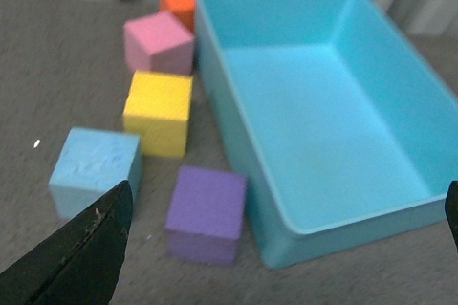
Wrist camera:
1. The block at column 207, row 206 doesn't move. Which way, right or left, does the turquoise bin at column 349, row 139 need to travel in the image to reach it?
Left.
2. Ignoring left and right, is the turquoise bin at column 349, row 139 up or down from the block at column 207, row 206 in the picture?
Up.
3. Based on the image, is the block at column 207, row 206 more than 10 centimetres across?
Nope.
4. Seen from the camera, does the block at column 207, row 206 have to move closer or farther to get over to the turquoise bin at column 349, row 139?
Farther.
